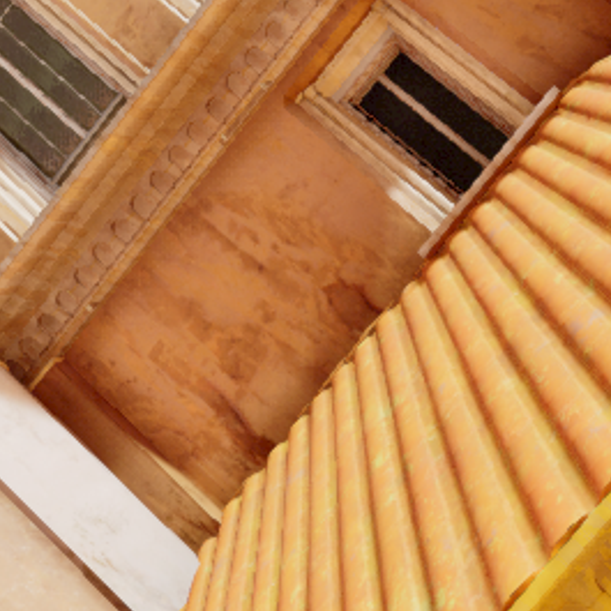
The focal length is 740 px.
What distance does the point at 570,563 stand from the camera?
2.60 m

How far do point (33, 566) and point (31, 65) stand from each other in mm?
4015

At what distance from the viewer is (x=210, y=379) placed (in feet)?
20.0

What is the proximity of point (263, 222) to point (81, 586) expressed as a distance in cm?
278

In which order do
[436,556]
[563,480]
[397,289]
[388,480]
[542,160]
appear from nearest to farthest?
[563,480] < [436,556] < [388,480] < [542,160] < [397,289]

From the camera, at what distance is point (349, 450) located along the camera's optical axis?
4.65m

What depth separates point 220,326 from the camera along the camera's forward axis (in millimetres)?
6040

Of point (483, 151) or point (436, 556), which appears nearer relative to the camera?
point (436, 556)

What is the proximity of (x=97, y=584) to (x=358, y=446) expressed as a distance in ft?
7.40

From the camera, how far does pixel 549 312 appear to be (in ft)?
11.3

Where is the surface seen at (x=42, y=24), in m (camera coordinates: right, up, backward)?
(-2.20, 2.44, -6.53)

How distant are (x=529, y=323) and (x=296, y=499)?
210 cm

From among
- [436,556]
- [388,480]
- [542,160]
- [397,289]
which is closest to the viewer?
[436,556]

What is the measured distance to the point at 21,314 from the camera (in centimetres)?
634

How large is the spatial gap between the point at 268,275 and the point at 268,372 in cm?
74

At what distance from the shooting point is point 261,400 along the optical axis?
5989 millimetres

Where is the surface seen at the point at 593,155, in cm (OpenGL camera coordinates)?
(167, 86, -400)

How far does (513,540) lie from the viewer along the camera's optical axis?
278 centimetres

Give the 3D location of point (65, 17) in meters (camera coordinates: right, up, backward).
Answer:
(-1.92, 2.39, -6.21)

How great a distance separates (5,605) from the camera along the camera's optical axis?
5.59 m

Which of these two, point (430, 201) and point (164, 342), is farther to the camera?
point (164, 342)

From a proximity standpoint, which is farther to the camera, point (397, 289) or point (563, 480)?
point (397, 289)

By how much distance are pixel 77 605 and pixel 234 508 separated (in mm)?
1140
